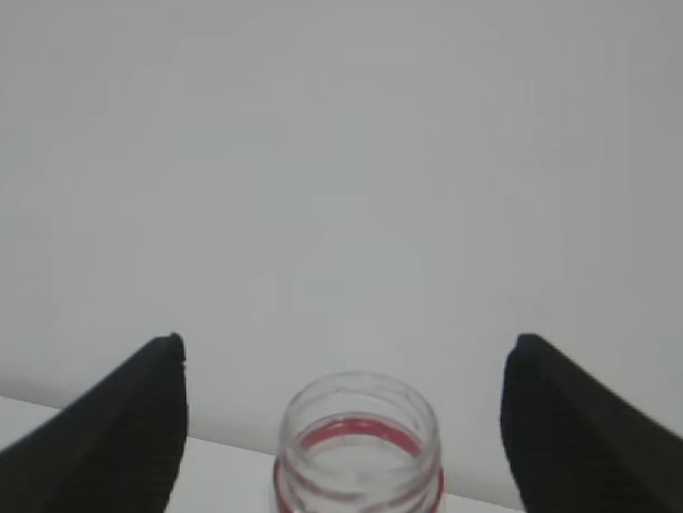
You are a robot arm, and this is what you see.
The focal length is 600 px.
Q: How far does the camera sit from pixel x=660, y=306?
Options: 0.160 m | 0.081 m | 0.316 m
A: 0.316 m
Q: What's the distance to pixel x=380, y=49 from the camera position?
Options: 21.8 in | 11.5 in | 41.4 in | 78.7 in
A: 11.5 in
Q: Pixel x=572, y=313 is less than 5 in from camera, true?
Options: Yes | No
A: No
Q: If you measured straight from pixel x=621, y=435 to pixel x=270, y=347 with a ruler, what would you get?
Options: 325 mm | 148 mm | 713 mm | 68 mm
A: 325 mm
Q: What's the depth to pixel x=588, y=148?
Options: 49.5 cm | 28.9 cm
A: 28.9 cm
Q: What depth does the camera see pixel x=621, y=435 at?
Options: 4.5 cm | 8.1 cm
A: 8.1 cm
